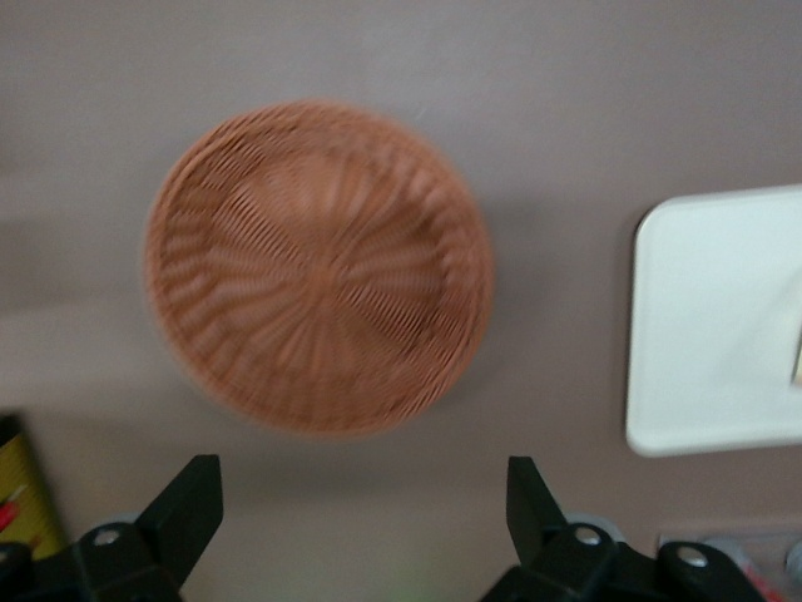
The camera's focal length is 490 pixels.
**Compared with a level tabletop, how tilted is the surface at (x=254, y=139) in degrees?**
60

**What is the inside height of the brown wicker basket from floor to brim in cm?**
4.6

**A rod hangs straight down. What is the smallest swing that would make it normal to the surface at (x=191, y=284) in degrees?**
57

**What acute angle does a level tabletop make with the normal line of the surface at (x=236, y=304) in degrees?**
86

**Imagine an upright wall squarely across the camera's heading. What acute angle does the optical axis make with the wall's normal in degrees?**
71

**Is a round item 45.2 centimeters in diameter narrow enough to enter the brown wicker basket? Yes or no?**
no

